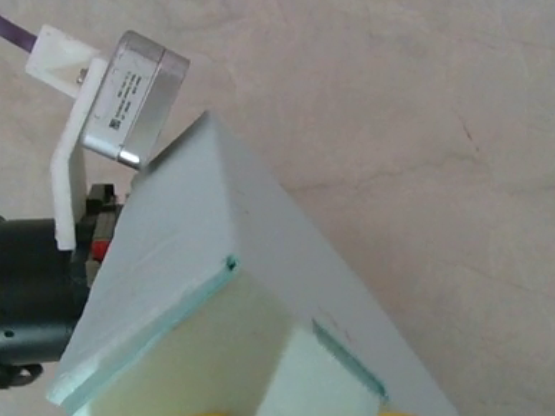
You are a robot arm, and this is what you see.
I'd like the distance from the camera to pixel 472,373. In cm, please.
27.8
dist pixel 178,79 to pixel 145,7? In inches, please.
11.6
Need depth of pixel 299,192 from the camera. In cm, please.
34.8
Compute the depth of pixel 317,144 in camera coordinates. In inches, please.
13.9
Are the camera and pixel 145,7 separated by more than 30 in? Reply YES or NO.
NO
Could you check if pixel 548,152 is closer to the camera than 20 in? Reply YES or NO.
YES
